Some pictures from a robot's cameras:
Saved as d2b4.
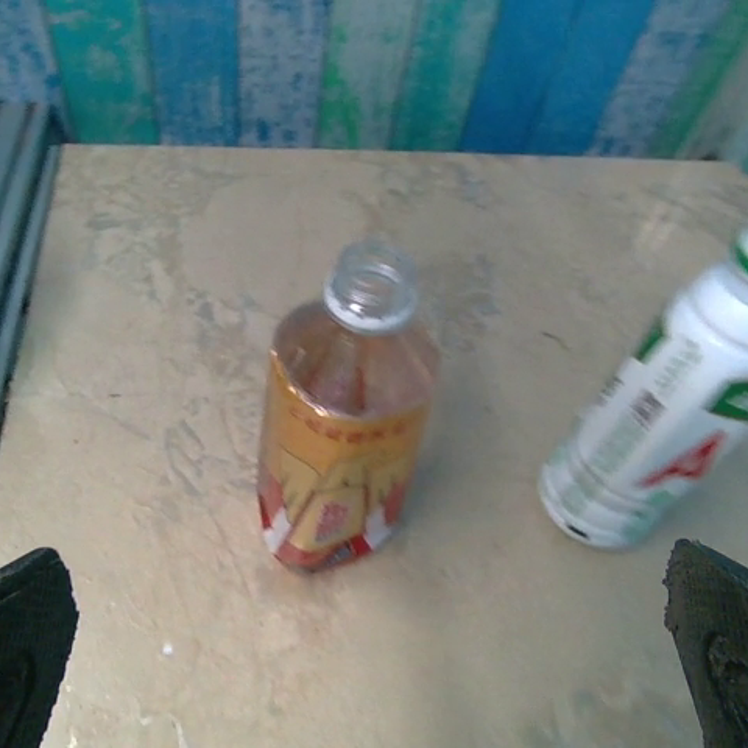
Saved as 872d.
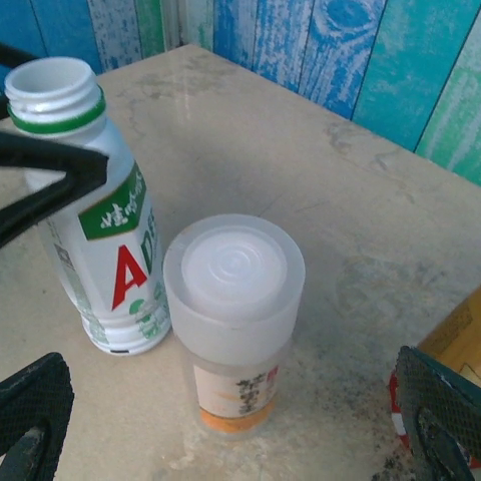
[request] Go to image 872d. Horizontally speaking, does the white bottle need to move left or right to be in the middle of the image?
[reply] right
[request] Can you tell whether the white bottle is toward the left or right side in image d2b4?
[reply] right
